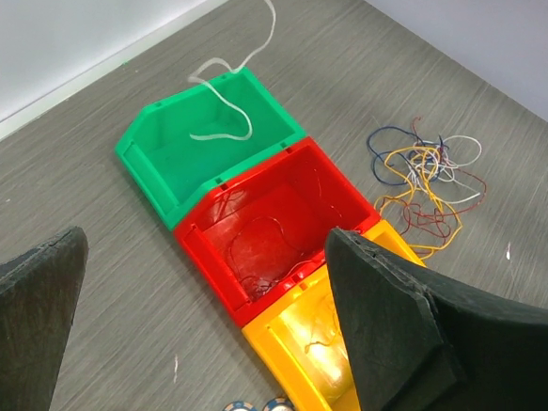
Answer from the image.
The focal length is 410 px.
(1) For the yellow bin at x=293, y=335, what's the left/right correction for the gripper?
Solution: 8.1 cm to the right
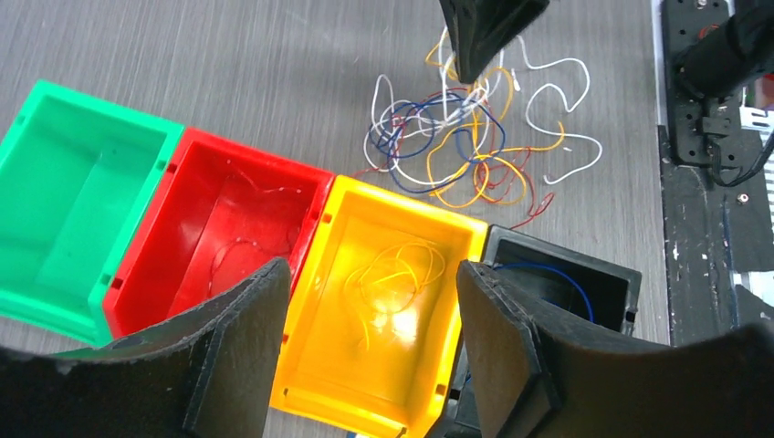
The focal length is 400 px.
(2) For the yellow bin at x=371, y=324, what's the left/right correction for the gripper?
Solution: 1.0 cm to the left
